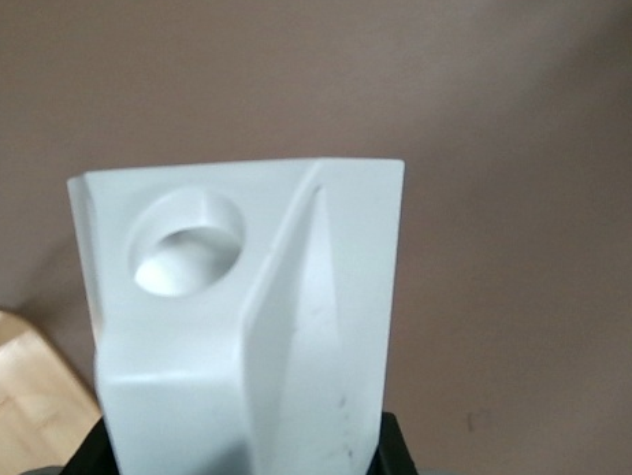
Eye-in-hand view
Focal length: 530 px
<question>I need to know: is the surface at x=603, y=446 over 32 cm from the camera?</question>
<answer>yes</answer>
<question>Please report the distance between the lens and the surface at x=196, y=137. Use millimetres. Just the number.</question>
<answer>505</answer>
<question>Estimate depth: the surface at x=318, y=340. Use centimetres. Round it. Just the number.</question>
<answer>14</answer>
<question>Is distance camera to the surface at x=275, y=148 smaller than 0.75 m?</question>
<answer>yes</answer>
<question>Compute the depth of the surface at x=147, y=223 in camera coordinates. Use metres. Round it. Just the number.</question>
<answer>0.12</answer>
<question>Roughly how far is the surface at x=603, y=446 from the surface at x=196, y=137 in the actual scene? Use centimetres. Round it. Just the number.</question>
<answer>54</answer>
